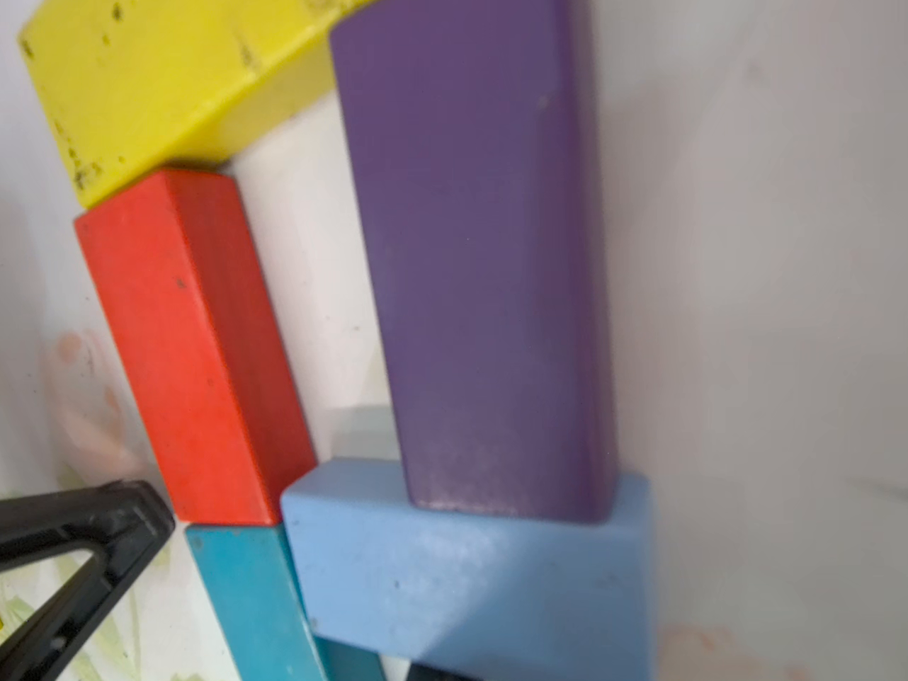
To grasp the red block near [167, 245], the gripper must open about 3.2 centimeters.
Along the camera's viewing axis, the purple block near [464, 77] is 5.2 centimeters out.
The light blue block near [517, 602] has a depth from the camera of 6.6 centimeters.
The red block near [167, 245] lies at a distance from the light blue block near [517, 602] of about 7.7 centimeters.
